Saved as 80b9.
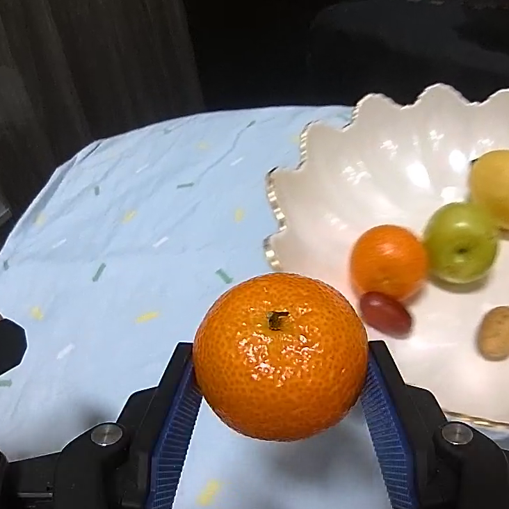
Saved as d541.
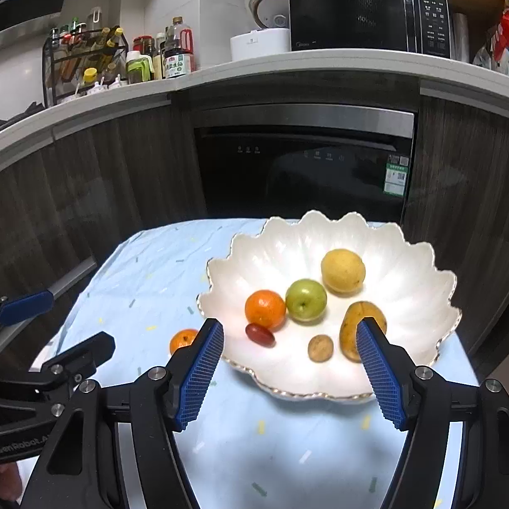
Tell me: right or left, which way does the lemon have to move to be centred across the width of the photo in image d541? left
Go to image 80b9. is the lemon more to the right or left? right
